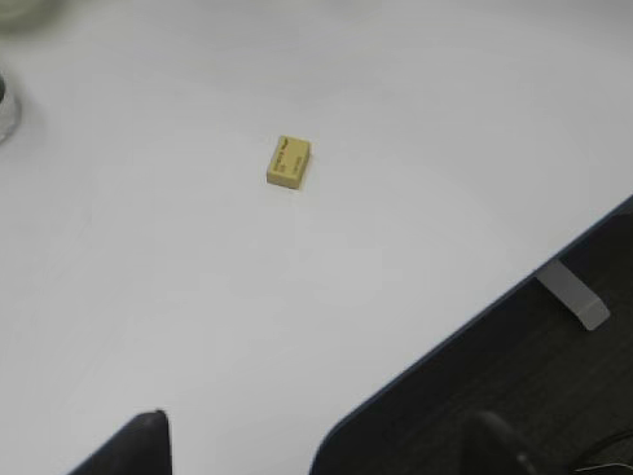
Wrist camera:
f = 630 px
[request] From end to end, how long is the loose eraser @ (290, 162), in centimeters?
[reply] 3.4
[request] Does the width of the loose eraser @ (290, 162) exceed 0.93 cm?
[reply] yes
